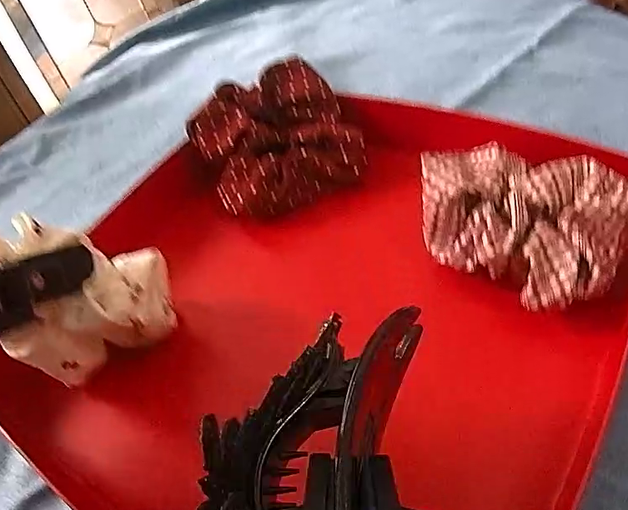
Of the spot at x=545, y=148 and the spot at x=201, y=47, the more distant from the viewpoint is the spot at x=201, y=47.
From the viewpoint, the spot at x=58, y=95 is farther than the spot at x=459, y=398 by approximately 69 centimetres.
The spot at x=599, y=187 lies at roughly 18 centimetres from the camera.
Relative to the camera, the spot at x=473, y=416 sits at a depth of 16 centimetres.
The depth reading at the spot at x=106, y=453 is 18 centimetres.
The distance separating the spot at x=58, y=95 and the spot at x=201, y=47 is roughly 53 centimetres.
